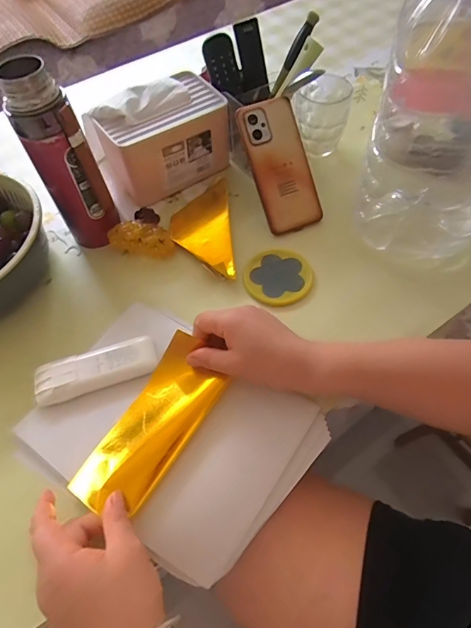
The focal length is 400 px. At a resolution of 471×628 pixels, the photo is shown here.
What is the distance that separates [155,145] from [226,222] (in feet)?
0.438

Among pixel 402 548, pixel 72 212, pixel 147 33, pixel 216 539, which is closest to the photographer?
pixel 216 539

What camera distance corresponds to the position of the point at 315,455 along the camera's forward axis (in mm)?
394

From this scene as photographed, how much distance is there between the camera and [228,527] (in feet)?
1.192

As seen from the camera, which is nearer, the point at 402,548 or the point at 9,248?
the point at 402,548

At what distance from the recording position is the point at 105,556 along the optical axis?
29.2 cm

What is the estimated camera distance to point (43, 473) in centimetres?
38.9

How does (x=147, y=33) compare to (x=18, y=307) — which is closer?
(x=18, y=307)

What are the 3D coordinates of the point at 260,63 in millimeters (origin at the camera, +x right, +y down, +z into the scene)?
(36, -359, 577)

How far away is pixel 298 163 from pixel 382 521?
1.466 feet

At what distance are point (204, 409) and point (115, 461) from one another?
0.307 feet

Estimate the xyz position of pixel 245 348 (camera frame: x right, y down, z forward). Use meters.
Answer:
(0.009, 0.031, 0.370)

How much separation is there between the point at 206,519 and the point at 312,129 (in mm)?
515

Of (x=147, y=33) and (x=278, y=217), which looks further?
(x=147, y=33)

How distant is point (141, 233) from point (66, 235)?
0.393 ft

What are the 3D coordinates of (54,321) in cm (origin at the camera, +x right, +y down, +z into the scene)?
(-22.7, 0.9, 50.7)

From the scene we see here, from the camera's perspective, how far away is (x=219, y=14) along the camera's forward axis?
4.155ft

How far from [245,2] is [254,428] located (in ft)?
4.636

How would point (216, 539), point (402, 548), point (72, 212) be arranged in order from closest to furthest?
1. point (216, 539)
2. point (402, 548)
3. point (72, 212)

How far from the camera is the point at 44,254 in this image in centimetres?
51.5

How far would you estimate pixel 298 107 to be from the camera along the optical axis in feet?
1.836

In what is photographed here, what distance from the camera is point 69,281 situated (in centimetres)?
52.7

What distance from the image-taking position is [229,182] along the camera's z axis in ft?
1.986
